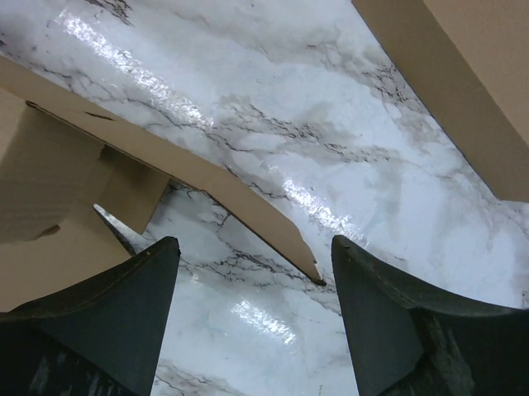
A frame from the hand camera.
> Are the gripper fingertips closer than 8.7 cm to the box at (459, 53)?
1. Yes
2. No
2.
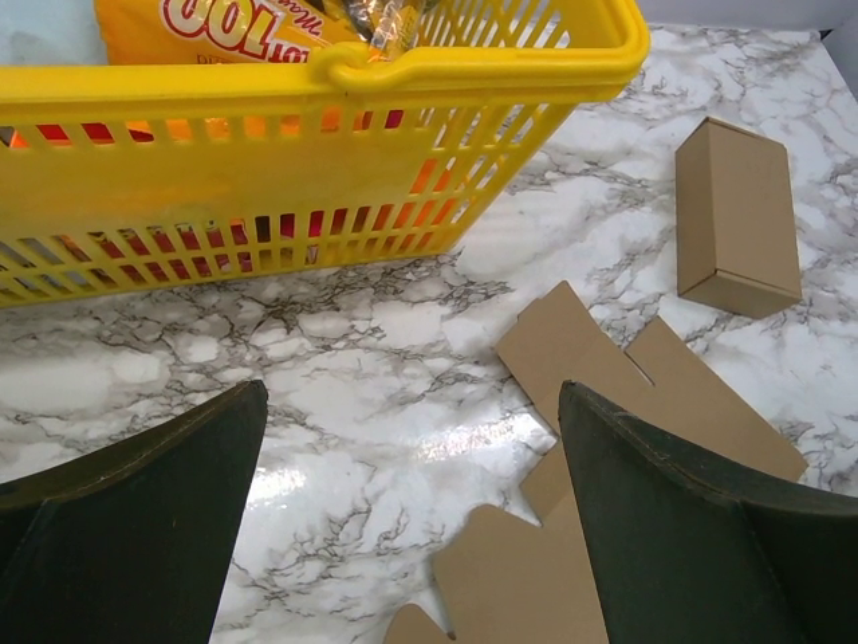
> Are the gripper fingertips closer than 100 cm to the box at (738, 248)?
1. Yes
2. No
1.
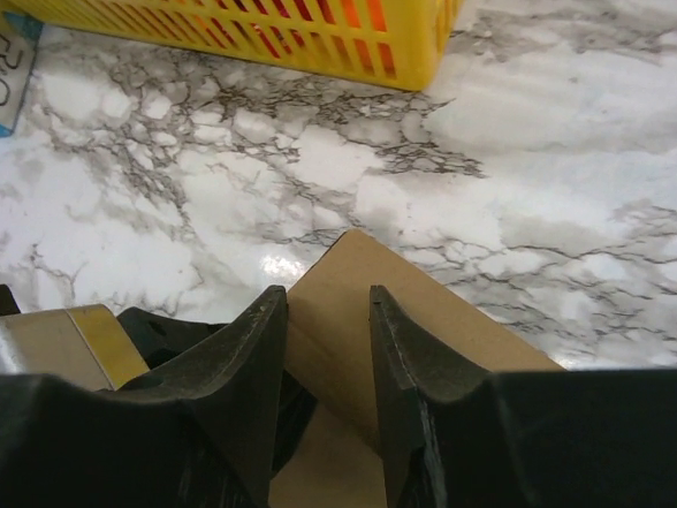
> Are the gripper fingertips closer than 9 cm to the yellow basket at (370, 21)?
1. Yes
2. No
2.
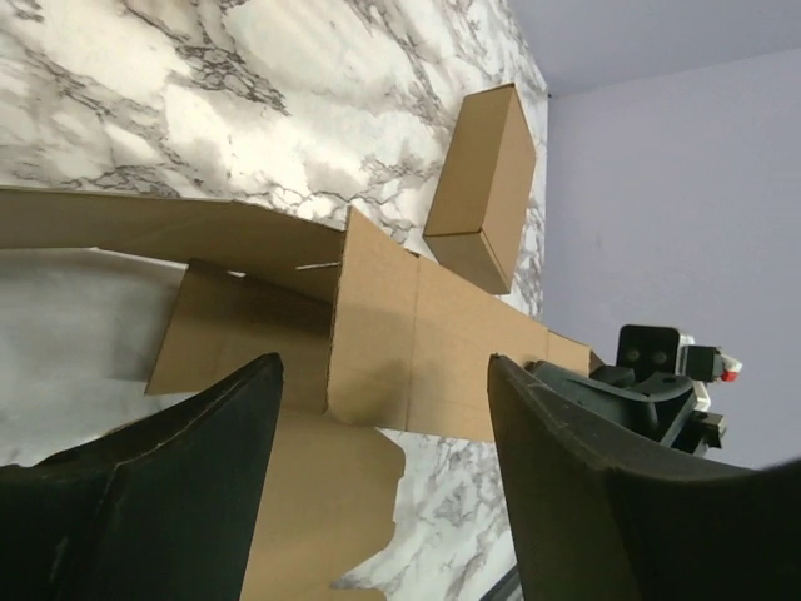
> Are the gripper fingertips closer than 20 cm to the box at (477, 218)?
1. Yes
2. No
2.
